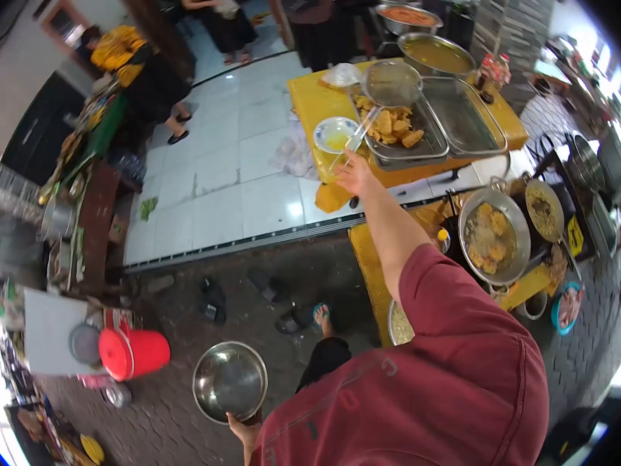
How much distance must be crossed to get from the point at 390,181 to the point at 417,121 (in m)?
0.24

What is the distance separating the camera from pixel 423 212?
1.04 m

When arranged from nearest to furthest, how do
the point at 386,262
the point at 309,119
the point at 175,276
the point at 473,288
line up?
1. the point at 473,288
2. the point at 386,262
3. the point at 309,119
4. the point at 175,276

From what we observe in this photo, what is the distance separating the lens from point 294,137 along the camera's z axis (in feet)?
5.07

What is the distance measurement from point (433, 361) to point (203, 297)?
1.45 meters

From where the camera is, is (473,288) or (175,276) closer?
(473,288)

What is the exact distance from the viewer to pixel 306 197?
1.43 meters

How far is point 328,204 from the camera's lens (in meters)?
0.82

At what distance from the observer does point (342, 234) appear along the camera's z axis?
4.605 feet

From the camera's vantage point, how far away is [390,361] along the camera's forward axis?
27.3cm

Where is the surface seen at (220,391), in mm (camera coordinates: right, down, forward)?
(-255, 466, 547)

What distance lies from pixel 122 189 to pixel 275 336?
1.64m

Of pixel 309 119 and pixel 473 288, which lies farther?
pixel 309 119

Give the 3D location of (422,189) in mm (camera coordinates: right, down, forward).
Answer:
(679, -259, 1313)

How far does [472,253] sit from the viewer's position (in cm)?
74.7

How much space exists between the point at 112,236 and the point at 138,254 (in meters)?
0.32

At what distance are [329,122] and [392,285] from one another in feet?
1.95

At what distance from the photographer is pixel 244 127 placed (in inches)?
64.29

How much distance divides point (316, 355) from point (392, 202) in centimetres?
58.1

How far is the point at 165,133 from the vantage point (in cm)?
175.0

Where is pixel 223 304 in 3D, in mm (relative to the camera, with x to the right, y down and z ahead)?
(-532, 444, 1355)

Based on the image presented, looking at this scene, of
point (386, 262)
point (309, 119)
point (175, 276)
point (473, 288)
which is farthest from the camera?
point (175, 276)
